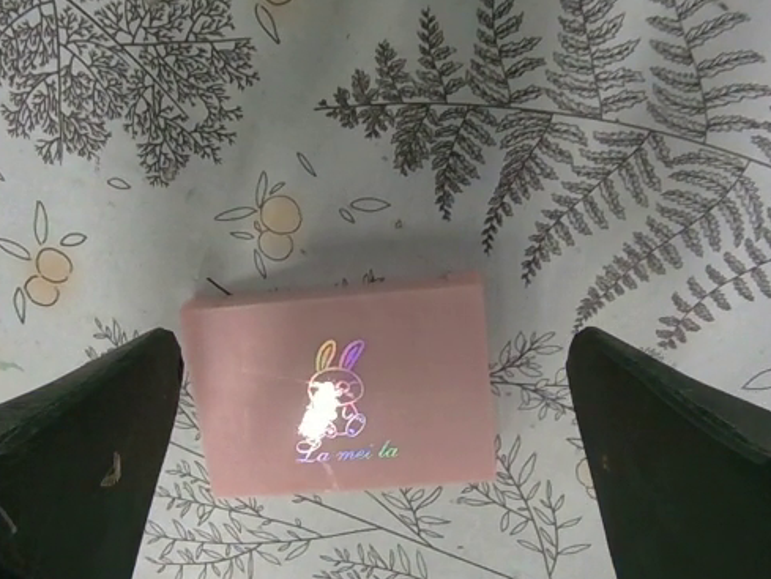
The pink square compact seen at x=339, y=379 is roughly 2.8 in across.
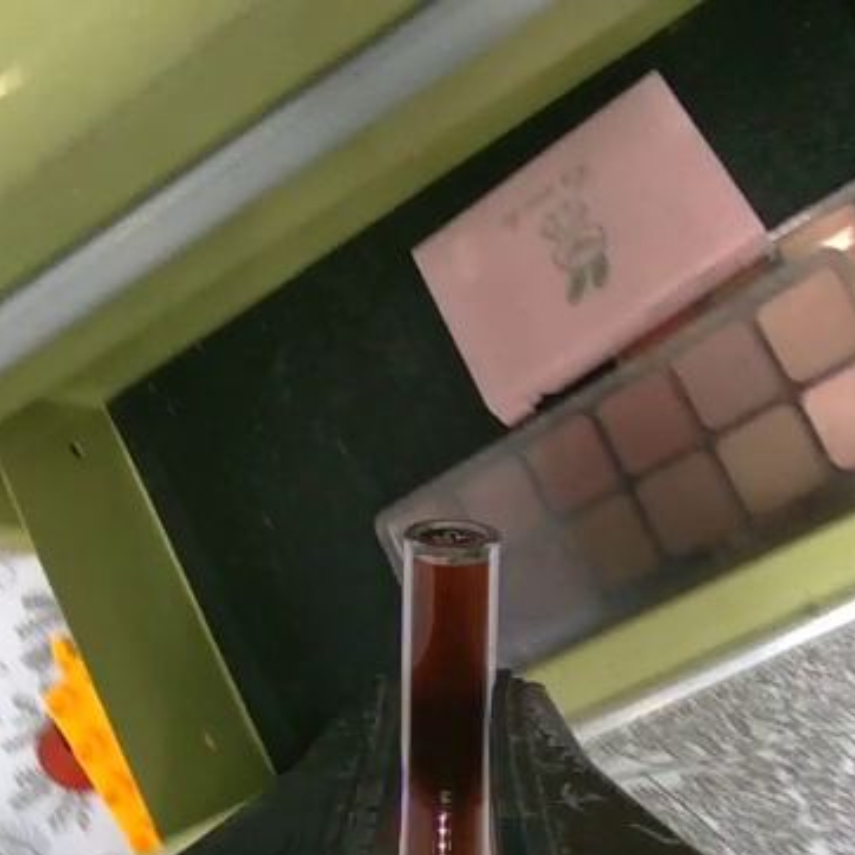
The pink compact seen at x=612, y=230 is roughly 2.9 in across.
